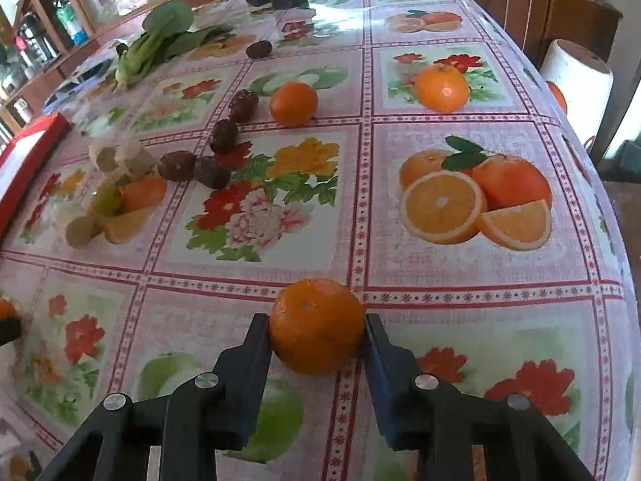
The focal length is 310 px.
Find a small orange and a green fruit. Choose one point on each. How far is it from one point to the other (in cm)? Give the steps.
Small orange: pixel (316, 317), depth ≈ 9.9 cm
Green fruit: pixel (274, 436), depth ≈ 11.1 cm
Offset across the image ≈ 5.8 cm
Depth offset = 11.1 − 9.9 = 1.2 cm
Straight-line distance = √(offset across the image² + depth offset²) = √(5.8² + 1.2²) = 5.9 cm
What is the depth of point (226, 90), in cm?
25.4
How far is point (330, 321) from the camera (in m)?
0.099
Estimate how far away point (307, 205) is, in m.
0.168
